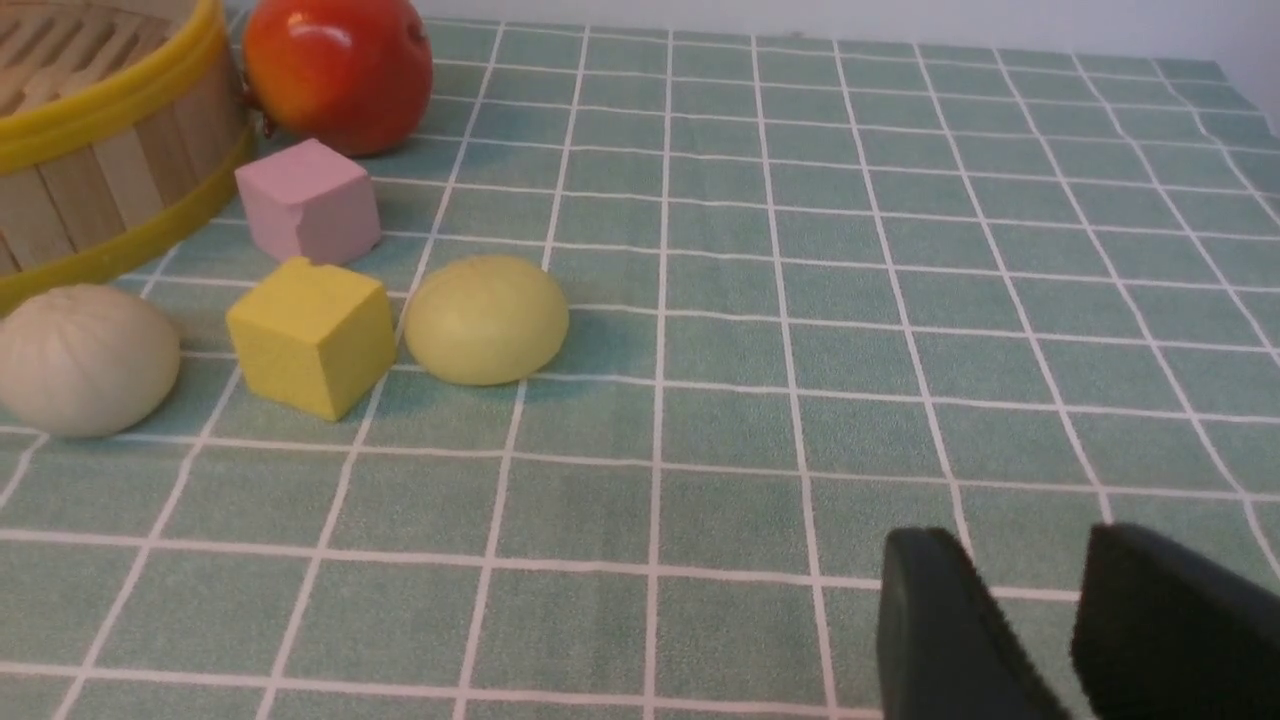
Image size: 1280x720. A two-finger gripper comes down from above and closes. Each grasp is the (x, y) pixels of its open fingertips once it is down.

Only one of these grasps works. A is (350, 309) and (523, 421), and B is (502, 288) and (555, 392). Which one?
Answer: B

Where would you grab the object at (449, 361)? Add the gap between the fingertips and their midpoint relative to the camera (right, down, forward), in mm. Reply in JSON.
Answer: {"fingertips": [[394, 300], [581, 398]], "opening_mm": 87, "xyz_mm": [-62, -10, 322]}

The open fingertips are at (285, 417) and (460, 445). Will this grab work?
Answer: No

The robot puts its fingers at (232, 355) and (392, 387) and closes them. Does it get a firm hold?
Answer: Yes

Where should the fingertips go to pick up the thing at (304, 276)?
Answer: [[239, 418], [394, 310]]

